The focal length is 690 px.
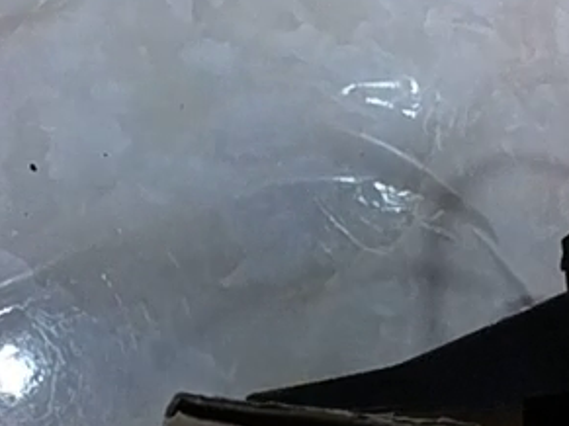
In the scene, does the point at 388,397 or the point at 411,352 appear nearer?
the point at 388,397

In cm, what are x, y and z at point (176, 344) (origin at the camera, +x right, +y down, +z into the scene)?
(-3.1, 3.8, 19.4)

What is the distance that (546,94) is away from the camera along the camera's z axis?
0.257 meters

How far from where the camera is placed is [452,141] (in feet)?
0.781

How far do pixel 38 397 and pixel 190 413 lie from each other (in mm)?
97

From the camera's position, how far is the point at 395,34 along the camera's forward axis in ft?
0.814

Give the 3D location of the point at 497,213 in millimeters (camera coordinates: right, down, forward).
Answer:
(74, 0, 233)

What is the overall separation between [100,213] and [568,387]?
140 millimetres

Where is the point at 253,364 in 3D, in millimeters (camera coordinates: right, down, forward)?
(-9, 44, 197)

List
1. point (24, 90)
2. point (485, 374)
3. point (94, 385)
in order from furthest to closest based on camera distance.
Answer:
point (24, 90)
point (94, 385)
point (485, 374)

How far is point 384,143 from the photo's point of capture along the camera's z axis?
0.231 m

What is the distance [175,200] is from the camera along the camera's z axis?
20.8 centimetres

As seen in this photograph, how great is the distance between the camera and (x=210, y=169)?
214 millimetres

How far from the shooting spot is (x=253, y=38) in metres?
0.233

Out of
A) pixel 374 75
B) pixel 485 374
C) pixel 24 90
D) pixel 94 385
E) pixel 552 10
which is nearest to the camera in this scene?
pixel 485 374

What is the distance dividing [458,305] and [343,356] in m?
0.043

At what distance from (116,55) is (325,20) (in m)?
0.076

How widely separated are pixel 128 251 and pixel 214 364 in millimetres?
41

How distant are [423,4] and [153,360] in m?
0.166

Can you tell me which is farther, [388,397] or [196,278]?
[196,278]

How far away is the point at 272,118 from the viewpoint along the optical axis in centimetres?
22.5

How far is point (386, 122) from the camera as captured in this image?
0.234 m
